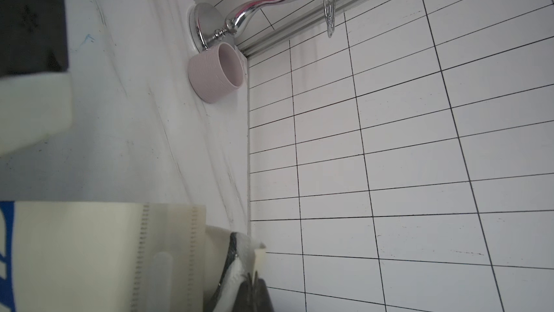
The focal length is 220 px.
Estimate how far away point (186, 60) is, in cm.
47.6
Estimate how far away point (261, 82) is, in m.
0.704
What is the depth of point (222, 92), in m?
0.477
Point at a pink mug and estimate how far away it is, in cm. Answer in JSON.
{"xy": [215, 67], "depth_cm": 43.8}
